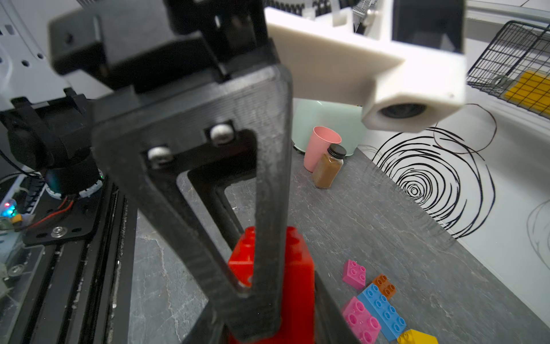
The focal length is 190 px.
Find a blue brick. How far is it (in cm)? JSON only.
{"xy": [375, 301], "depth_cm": 30.0}
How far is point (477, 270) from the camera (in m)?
0.43
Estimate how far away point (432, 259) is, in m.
0.43
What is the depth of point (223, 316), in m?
0.06
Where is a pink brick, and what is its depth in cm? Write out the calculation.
Pixel: (354, 271)
Opposite edges: (349, 284), (360, 265)
Apparent size = √((360 - 349)² + (284 - 265)²) = 22 px
Real size ≈ 3.6 cm
Depth = focal length × real size / apparent size = 190 × 3.6 / 22 = 31.1 cm
